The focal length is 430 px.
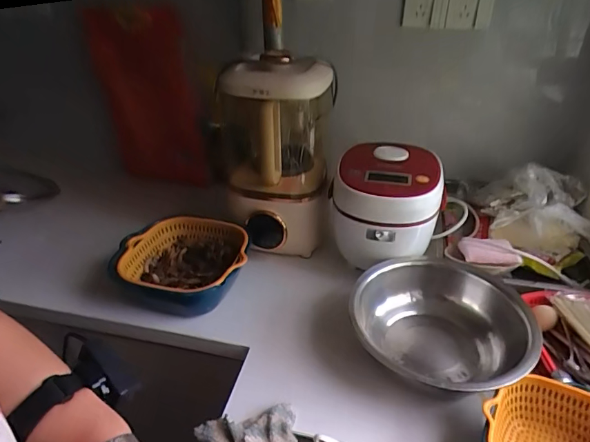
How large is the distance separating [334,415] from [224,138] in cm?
62.0

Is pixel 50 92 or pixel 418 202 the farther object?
pixel 50 92

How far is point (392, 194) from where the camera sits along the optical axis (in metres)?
0.753

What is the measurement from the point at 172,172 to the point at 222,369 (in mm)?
616

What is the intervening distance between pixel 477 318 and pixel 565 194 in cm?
41.2

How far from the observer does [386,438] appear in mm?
659

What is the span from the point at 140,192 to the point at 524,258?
103.3 centimetres

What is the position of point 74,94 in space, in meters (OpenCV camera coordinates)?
(-0.658, -0.377, 1.262)

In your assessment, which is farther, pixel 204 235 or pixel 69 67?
pixel 69 67

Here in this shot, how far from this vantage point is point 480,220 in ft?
3.365

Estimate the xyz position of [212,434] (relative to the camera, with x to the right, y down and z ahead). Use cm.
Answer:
(-11.6, 30.3, 59.0)

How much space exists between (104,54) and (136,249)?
0.516 m

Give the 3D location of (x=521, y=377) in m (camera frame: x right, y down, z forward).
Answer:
(0.306, 0.213, 0.579)

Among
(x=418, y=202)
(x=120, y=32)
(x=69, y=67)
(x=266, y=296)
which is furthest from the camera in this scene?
(x=69, y=67)

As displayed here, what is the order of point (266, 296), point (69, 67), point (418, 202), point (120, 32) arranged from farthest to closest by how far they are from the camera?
point (69, 67) → point (120, 32) → point (266, 296) → point (418, 202)

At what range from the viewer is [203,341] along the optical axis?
75.5 cm

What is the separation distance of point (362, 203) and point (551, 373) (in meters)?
0.375

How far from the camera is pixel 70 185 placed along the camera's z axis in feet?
4.375

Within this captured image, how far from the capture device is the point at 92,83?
3.977 feet

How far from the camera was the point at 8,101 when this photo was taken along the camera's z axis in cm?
127.6

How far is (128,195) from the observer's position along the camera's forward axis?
4.274ft

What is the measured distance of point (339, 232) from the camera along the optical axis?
2.730 ft

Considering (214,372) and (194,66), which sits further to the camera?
(194,66)
